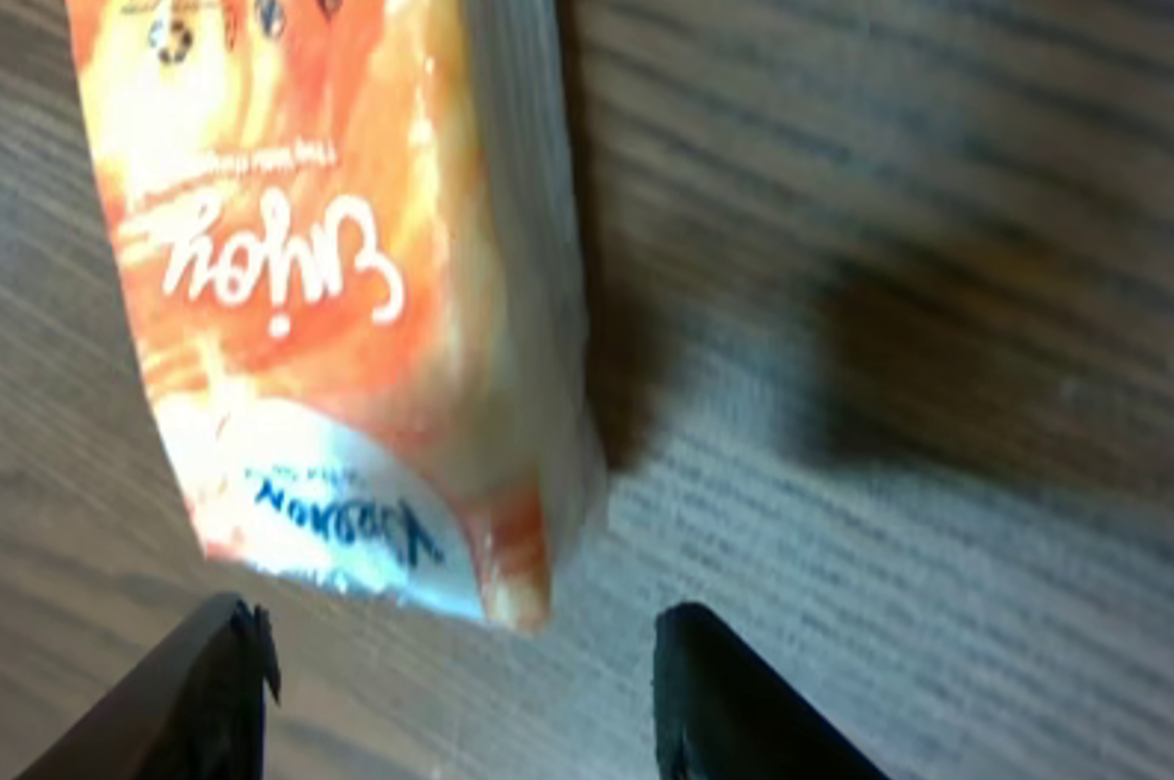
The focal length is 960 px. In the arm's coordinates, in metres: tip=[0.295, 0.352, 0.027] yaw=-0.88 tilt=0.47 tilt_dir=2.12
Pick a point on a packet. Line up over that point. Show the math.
Packet: at (317, 51)
Going straight down, the gripper lands at: (502, 620)
Offset right in the picture ~ -0.019 m
Offset up in the picture ~ 0.056 m
Picture right, in the arm's axes = (cos(yaw), sin(yaw)) = (cos(-0.88), sin(-0.88)) = (0.637, -0.771)
Picture up, in the arm's axes = (-sin(yaw), cos(yaw)) = (0.771, 0.637)
Move = offset right * picture right + offset up * picture up = -0.019 * (0.637, -0.771) + 0.056 * (0.771, 0.637) = (0.031, 0.050) m
New position = tip + move = (0.295, 0.352) + (0.031, 0.050) = (0.326, 0.402) m
Length of the move = sqrt(0.031**2 + 0.050**2) = 0.059 m
Lined up already (within 0.02 m)? 0.059 >= 0.02, so no
